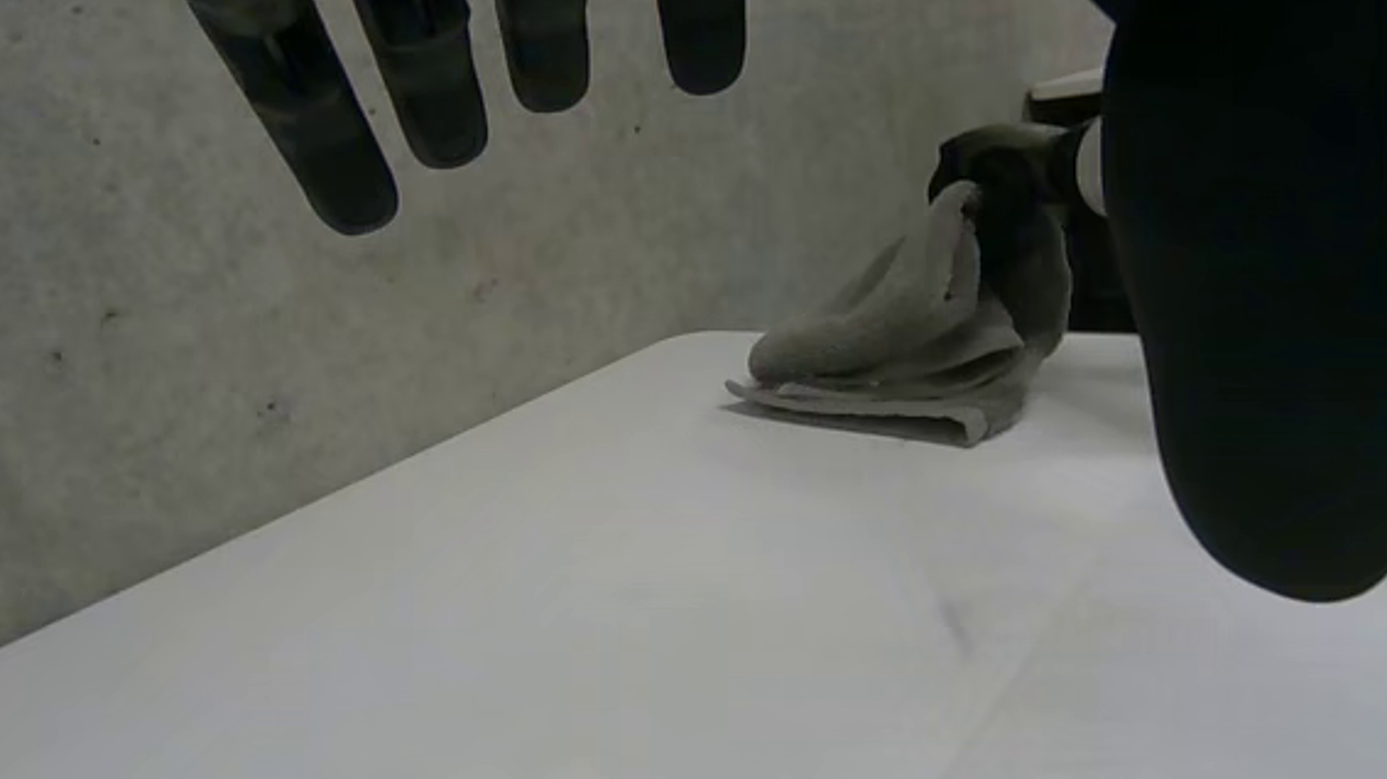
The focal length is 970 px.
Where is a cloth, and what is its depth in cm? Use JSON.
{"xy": [942, 331], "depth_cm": 62.6}
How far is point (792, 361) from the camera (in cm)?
70.5
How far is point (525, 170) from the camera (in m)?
0.843
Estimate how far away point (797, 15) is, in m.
1.132
